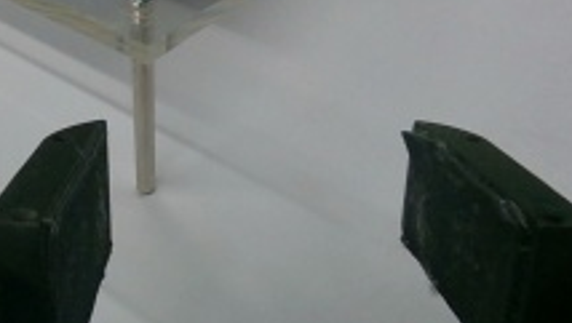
Query: Could you check which is nearer to the camera, the spot at pixel [52, 198] or the spot at pixel [340, 68]?
Result: spot at pixel [52, 198]
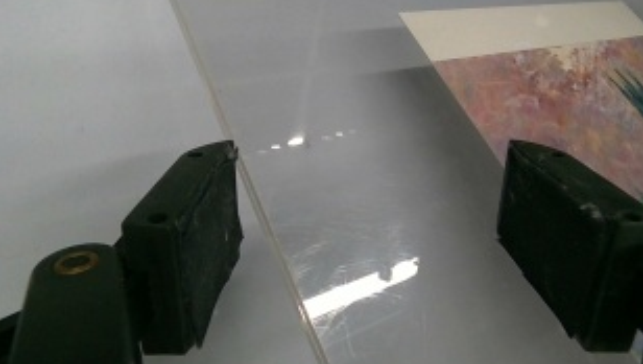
Query: Could you check which is nearer to the camera, the spot at pixel [487, 291] or the spot at pixel [168, 283]?
Result: spot at pixel [168, 283]
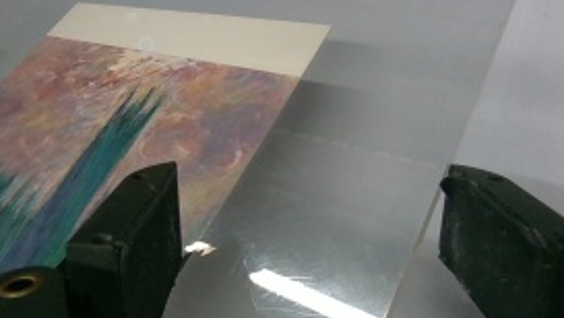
Query: Could you check which is nearer to the camera, the spot at pixel [368, 250] or the spot at pixel [189, 75]?
Result: spot at pixel [368, 250]
